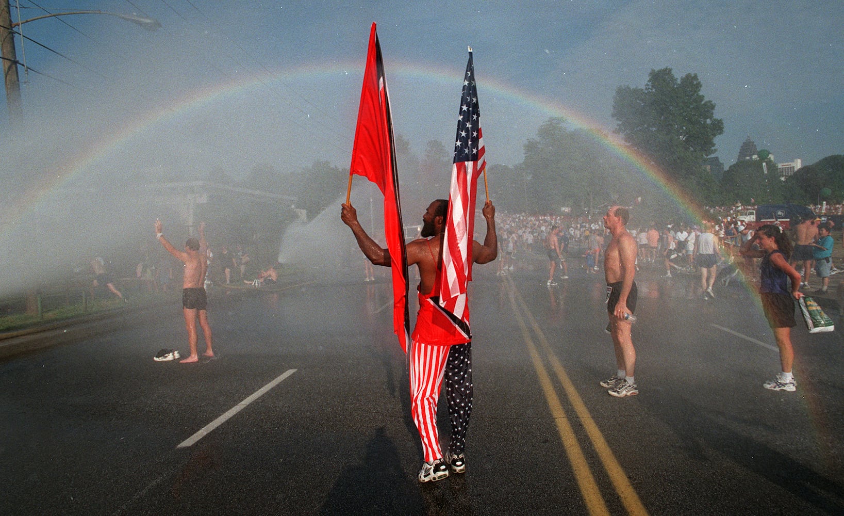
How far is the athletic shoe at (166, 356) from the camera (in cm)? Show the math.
Edges: (153, 357), (180, 357)
Physical span across the line of sight ≈ 37.2 cm
Apparent span = 180 − 153 = 27 px
Focal length ≈ 580 px
Distance from the camera = focal length × physical span / apparent span = 580 × 37.2 / 27 = 799.1 cm
